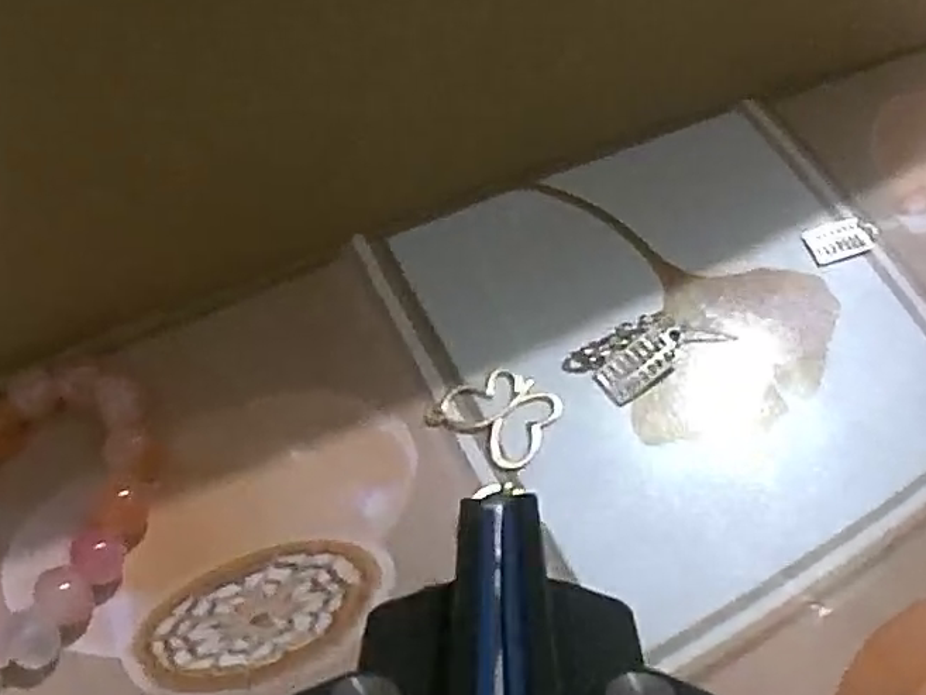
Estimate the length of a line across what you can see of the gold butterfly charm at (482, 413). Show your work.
Actual size ≈ 1.9 cm
Endpoints: (448, 391), (539, 450)
Size in pixels = sqrt((539 - 448)^2 + (450 - 391)^2) = 108 px
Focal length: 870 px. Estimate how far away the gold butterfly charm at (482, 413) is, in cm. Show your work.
Distance = focal length * actual size / size in pixels = 870 * 1.9 / 108 = 15.3 cm
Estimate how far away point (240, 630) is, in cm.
12.9
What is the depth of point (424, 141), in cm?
15.3
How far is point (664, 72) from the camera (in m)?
0.168
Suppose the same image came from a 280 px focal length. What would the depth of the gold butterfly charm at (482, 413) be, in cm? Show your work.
Distance = focal length * actual size / size in pixels = 280 * 1.9 / 108 = 4.9 cm
